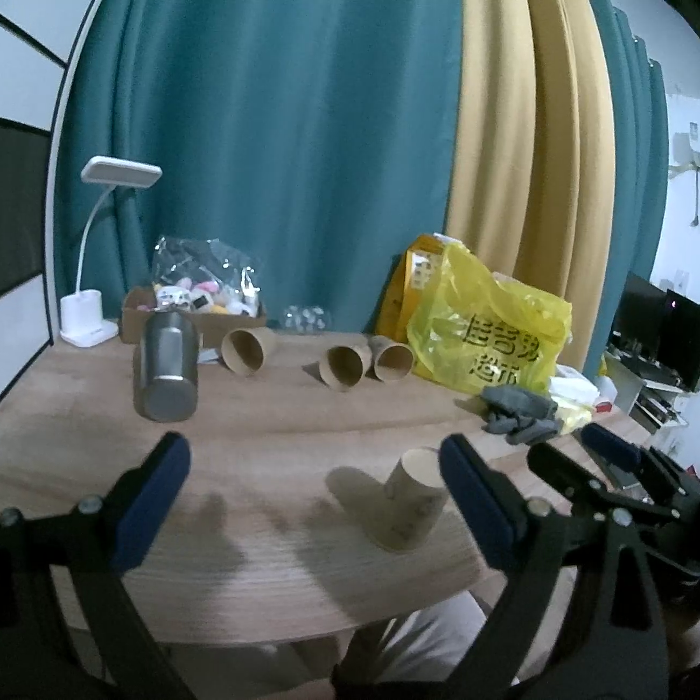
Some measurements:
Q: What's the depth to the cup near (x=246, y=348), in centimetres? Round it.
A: 53 cm.
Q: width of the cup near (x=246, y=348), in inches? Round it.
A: 3 in.
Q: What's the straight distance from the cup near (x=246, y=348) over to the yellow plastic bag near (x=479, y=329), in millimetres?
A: 423 mm.
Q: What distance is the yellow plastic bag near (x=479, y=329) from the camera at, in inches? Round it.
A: 22 in.
